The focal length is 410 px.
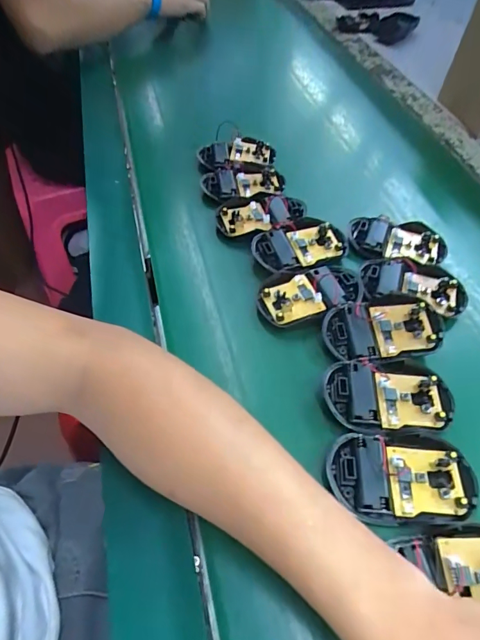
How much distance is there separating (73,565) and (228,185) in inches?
16.51

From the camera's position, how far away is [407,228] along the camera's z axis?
1.418ft

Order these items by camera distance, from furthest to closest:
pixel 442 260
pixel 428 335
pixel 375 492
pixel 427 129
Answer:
pixel 427 129
pixel 442 260
pixel 428 335
pixel 375 492

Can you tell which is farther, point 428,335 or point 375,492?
point 428,335

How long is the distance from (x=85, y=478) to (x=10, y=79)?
0.822 meters

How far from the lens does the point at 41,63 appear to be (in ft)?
2.443

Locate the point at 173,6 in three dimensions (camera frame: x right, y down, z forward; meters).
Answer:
(-0.152, -0.719, 0.946)

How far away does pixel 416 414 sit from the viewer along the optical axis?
30.9 centimetres

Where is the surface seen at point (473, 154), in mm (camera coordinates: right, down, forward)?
(301, -213, 532)

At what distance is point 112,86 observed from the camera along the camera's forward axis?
2.258ft

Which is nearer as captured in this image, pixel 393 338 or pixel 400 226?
pixel 393 338

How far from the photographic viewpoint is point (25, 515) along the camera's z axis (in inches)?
15.78

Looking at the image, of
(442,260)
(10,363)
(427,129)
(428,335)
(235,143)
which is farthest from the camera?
(427,129)

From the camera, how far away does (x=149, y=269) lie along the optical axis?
422 mm

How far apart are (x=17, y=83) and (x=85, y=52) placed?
207mm

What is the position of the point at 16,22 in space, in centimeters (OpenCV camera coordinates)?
(-39.1, -52.1, 72.3)

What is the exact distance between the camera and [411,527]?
0.263m

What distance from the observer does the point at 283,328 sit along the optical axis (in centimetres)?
35.8

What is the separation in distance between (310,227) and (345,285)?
0.086m

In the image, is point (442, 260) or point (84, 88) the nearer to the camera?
point (442, 260)

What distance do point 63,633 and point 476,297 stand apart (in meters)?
0.476

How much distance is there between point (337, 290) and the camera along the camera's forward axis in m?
0.373

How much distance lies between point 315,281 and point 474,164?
1.037ft
